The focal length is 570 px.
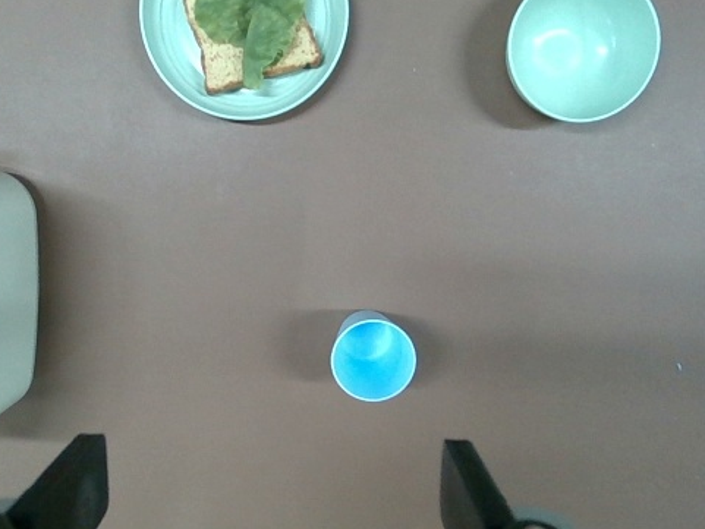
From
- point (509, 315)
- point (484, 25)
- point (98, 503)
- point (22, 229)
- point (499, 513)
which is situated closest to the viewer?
point (499, 513)

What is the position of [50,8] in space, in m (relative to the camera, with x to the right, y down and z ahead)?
(-0.301, -0.256, 0.537)

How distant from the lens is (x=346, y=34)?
0.56m

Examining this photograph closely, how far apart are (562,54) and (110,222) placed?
1.579 ft

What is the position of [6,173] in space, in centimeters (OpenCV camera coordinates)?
(-35.8, -9.4, 55.8)

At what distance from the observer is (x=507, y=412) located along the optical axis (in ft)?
2.05

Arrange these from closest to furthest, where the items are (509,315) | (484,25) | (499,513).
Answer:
(499,513) → (484,25) → (509,315)

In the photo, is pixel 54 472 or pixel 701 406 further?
pixel 701 406

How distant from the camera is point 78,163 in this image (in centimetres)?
56.1

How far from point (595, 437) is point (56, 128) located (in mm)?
655

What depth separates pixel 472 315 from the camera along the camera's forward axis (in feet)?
1.99

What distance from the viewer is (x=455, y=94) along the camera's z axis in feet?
1.87

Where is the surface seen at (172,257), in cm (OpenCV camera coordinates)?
(-18.8, -0.8, 58.1)

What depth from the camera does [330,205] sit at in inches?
22.89

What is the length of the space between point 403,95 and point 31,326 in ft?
1.45

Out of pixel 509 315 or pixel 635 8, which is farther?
pixel 509 315

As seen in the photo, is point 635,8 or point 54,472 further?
point 635,8

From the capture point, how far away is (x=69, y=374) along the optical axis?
593 mm

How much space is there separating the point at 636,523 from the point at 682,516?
4.9 centimetres

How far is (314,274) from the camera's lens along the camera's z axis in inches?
23.27

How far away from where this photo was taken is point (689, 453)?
25.21 inches

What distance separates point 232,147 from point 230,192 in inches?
1.81

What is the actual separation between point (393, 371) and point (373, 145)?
0.23 m
